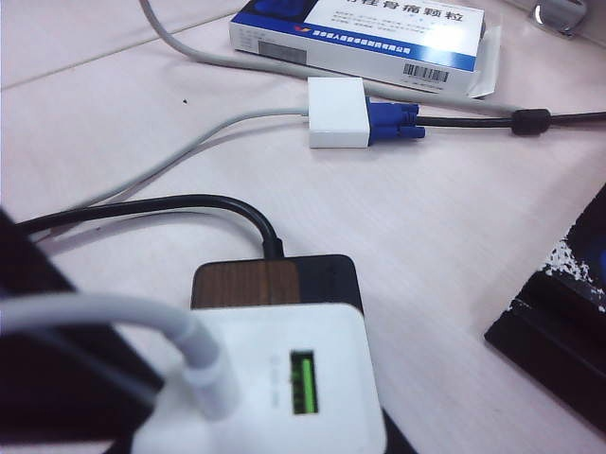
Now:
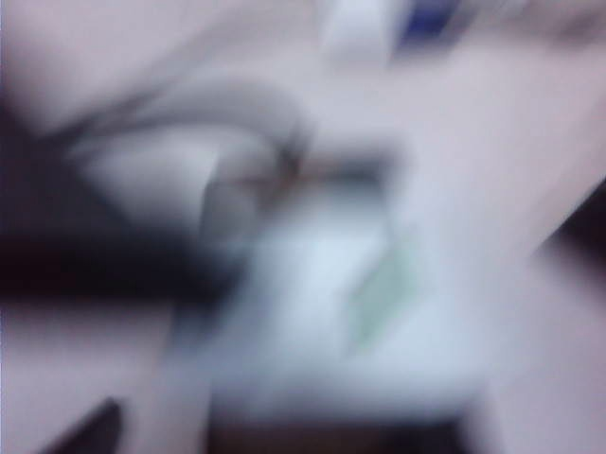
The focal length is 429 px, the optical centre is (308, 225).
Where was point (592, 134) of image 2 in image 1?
[513, 246]
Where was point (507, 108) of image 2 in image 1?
[441, 223]
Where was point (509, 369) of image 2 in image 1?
out of view
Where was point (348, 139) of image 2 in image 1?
[307, 251]
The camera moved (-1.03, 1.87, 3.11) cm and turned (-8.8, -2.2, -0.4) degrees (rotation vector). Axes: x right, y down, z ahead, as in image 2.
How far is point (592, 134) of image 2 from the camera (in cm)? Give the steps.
Match in image 1: (513, 246)
Lens distortion: small
Corrected for the turn = (513, 246) rotated by (8.8, 2.2, 0.4) degrees = (535, 181)
Disparity in x = 535 − 592 = -57 px
Pixels from centre = 535 − 308 = 227 px
Depth = (focal length × move right − pixels from centre × move ahead) ÷ disparity = (429 × (-1.03) − 227 × 3.11) ÷ (-57) = (-441.87 − 705.97) ÷ (-57) = -1147.84 ÷ (-57) = 20.1 cm
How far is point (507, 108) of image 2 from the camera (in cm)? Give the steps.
Match in image 1: (441, 223)
Lens distortion: small
Corrected for the turn = (441, 223) rotated by (8.8, 2.2, 0.4) degrees = (461, 157)
Disparity in y = 157 − 108 = 49 px
Pixels from centre = 157 − 225 = -68 px
Depth = (focal length × move down − pixels from centre × move ahead) ÷ disparity = (429 × 1.87 − (-68) × 3.11) ÷ 49 = (802.23 − (-211.48)) ÷ 49 = 1013.71 ÷ 49 = 20.7 cm
